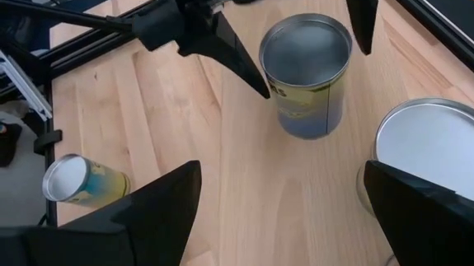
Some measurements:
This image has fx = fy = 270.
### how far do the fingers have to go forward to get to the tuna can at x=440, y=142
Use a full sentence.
For the fingertips to be even with the tuna can at x=440, y=142, the arm must advance 1.8in.

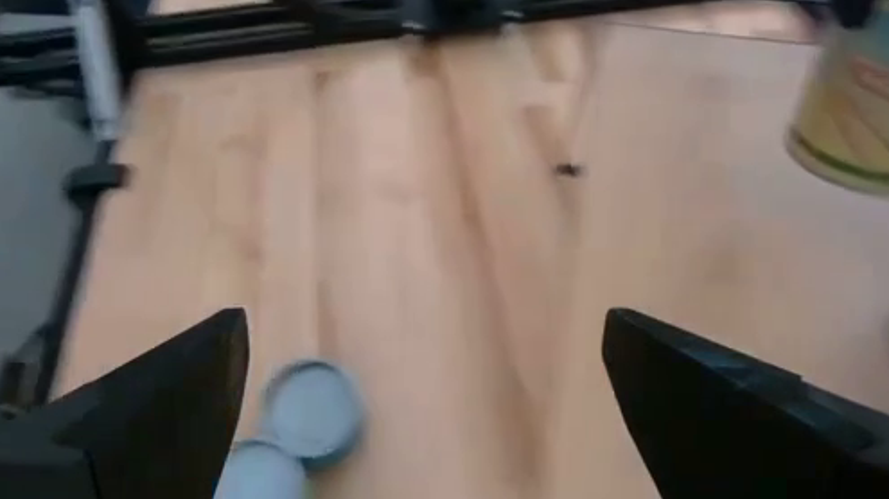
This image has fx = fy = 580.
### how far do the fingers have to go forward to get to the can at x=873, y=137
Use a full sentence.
For the fingertips to be even with the can at x=873, y=137, the arm must advance 4.7in.

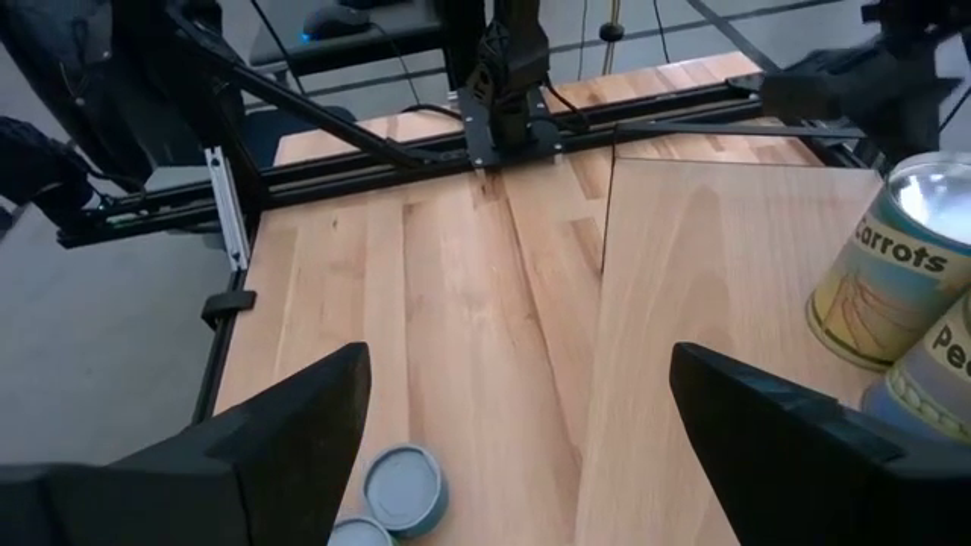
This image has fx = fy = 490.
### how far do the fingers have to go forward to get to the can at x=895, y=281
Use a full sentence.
For the fingertips to be even with the can at x=895, y=281, the arm must advance 4.8in.

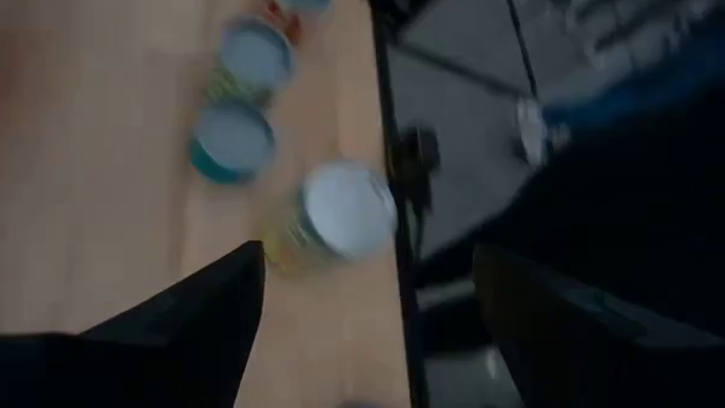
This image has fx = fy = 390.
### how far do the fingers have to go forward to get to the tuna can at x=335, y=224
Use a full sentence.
For the fingertips to be even with the tuna can at x=335, y=224, the arm must advance 5.0in.

